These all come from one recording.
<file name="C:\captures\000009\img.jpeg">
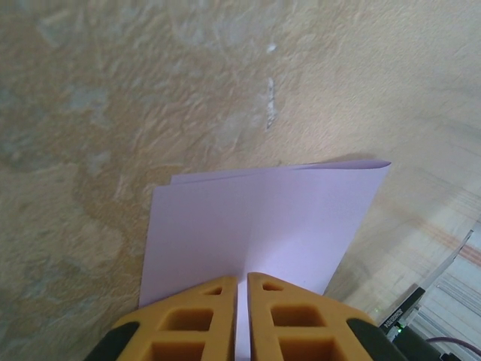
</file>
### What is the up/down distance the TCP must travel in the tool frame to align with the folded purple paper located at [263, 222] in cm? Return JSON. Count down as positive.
{"down_cm": -2.3}

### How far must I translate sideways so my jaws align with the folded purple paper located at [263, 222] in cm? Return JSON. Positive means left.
{"left_cm": -0.7}

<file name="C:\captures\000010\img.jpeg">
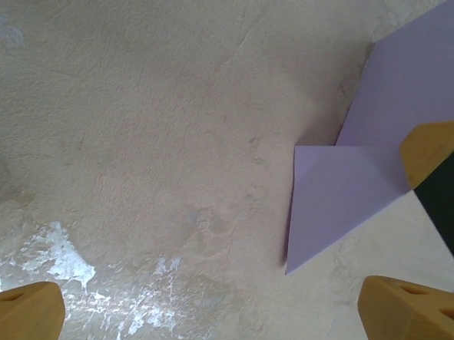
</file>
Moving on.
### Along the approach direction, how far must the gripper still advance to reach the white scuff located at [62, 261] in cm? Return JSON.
{"value_cm": 3.9}

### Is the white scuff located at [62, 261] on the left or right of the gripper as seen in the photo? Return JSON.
{"value": "left"}

